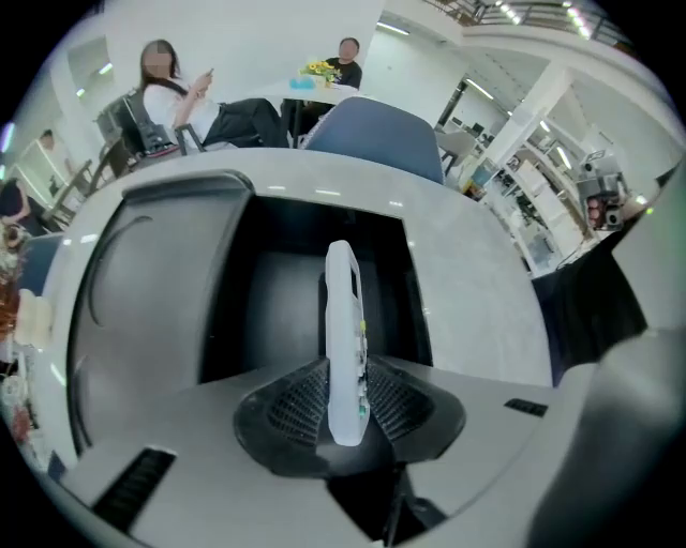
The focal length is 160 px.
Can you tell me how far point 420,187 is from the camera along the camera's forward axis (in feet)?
0.888

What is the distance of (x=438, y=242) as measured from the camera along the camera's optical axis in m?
0.214

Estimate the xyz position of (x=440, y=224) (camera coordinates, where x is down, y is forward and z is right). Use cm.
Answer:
(-8.3, 23.5, 15.4)

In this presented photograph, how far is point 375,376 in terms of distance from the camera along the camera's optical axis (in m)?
0.096

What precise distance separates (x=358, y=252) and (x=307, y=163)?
7.27 inches

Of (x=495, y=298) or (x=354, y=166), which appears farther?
(x=354, y=166)

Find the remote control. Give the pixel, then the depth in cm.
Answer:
[343,333], 10.1 cm

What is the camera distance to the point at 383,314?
147 mm

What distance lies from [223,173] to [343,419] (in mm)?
187

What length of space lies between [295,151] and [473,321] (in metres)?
0.379

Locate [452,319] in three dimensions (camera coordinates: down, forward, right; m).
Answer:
(0.052, 0.165, 0.125)

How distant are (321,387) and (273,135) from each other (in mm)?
1265

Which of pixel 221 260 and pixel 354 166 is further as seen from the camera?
pixel 354 166

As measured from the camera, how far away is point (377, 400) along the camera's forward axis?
9.2cm

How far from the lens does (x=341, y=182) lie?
22.2 cm

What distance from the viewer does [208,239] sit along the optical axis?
3.01 inches

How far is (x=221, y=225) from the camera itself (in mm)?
81

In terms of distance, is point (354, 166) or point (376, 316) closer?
point (376, 316)
